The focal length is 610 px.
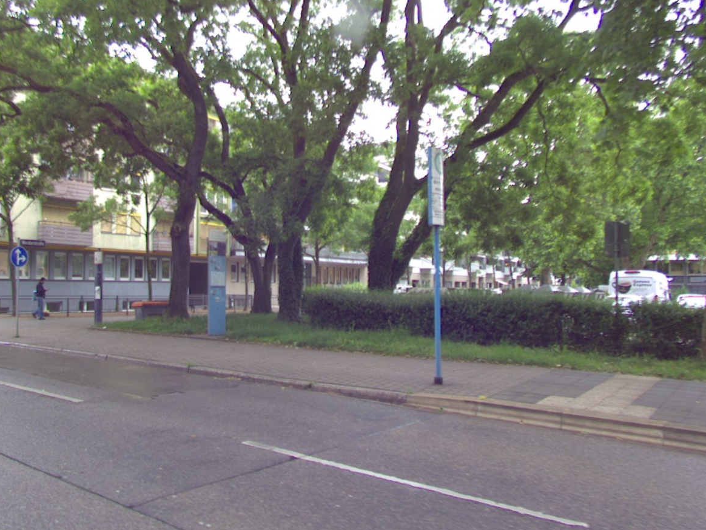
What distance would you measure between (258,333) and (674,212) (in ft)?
161

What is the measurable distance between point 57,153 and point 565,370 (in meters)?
19.9

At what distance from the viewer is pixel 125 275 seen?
46261 millimetres

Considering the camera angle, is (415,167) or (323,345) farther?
(415,167)

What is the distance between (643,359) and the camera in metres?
12.0

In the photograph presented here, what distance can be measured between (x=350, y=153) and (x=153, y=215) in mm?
19549

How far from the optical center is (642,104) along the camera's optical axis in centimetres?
1012

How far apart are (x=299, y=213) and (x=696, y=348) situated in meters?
10.8

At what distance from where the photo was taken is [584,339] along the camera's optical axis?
13946 millimetres

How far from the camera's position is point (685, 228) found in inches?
2087

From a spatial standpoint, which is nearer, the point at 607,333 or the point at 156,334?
the point at 607,333

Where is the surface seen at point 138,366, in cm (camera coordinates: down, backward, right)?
(196, -1156, -426)

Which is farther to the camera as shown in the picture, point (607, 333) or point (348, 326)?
point (348, 326)

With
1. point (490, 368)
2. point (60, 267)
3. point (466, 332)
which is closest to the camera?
point (490, 368)

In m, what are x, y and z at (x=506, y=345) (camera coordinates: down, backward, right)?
(1.55, -12.52, 2.97)

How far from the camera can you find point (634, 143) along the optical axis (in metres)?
26.7

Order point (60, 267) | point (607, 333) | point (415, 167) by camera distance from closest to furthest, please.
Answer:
point (607, 333) < point (415, 167) < point (60, 267)

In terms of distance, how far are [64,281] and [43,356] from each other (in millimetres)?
27169

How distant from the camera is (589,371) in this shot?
10.4m

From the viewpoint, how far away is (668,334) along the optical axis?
12.6 m

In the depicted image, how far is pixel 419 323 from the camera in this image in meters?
15.4

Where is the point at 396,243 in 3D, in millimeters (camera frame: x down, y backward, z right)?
(-730, -21508, 1464)

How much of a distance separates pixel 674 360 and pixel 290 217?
9300 millimetres
